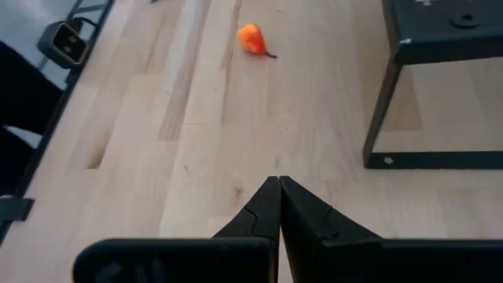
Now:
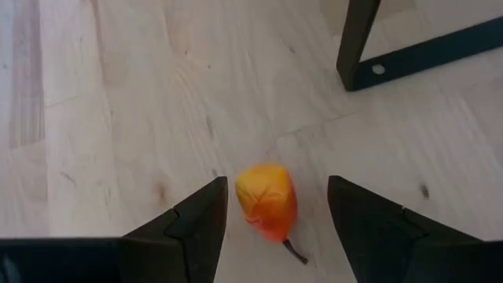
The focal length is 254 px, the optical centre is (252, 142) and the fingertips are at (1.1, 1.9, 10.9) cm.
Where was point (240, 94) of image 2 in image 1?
[300, 150]
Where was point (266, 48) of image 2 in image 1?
[323, 128]
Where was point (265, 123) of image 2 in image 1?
[310, 171]
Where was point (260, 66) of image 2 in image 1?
[317, 138]
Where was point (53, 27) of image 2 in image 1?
[201, 77]
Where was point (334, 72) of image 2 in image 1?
[360, 155]
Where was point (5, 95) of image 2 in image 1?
[163, 109]
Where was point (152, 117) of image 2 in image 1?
[243, 148]
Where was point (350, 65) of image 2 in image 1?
[367, 152]
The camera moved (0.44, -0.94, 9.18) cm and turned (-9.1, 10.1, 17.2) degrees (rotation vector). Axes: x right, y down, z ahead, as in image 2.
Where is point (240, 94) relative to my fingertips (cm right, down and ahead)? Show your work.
In image 1: (300, 150)
Lens distortion: small, but the shift is too small to rely on once the turn is undone
Depth by eye ≈ 14.2 cm
Right of the camera = (x - centre x) · depth / focal length = (240 - 252) · 14.2 / 254 = -0.7 cm
Down from the camera = (y - centre y) · depth / focal length = (94 - 142) · 14.2 / 254 = -2.7 cm
Offset = (right, down, depth) - fingertips = (-0.7, -2.7, 14.2) - (1.1, 1.9, 10.9) = (-1.8, -4.6, 3.3) cm
Would closing now pinch that exact spot? no
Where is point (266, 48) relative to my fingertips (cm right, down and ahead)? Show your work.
In image 1: (323, 128)
Lens distortion: small
With the camera's turn undone = (323, 128) rotated by (9.1, -10.1, -17.2) degrees = (265, 75)
Parallax in y = 75 - 48 = 27 px
Pixels from centre = 75 - 142 = -67 px
Depth = (focal length · move down - pixels from centre · move ahead) / parallax = (254 · (-0.94) - (-67) · 9.18) / 27 = (-238.76 - (-615.06)) / 27 = 376.3 / 27 = 13.9 cm
Right of the camera = (x - centre x) · depth / focal length = (266 - 252) · 13.9 / 254 = 0.8 cm
Down from the camera = (y - centre y) · depth / focal length = (48 - 142) · 13.9 / 254 = -5.1 cm
Offset = (right, down, depth) - fingertips = (0.8, -5.1, 13.9) - (1.1, 1.9, 10.9) = (-0.3, -7.0, 3.0) cm
Would closing now pinch that exact spot? no
